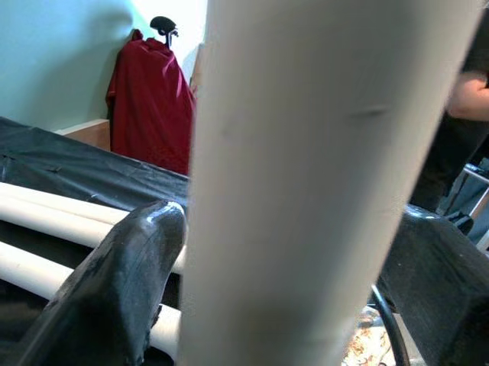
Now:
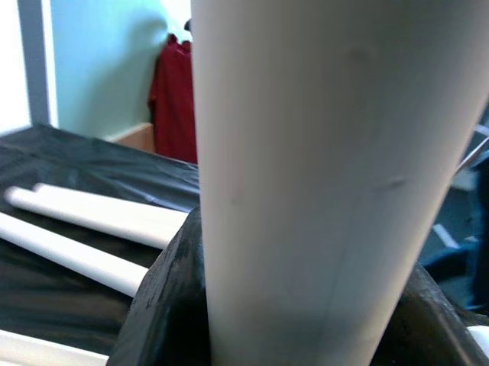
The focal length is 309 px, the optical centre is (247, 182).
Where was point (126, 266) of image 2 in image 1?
[53, 268]
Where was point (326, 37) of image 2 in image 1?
out of view
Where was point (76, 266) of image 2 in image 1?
out of view
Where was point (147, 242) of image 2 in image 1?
[83, 242]
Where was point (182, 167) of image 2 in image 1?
[136, 165]
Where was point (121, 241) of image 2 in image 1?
[53, 240]
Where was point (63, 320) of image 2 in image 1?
out of view
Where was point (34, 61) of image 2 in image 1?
out of view
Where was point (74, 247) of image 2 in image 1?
out of view
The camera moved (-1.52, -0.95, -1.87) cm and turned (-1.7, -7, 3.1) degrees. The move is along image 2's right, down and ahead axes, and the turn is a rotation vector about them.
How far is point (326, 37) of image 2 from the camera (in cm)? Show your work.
In image 1: out of view, so can't triangulate
Depth by eye: about 3.8 cm
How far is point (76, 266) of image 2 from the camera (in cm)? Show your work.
In image 1: out of view, so can't triangulate
Depth by eye: about 37.1 cm
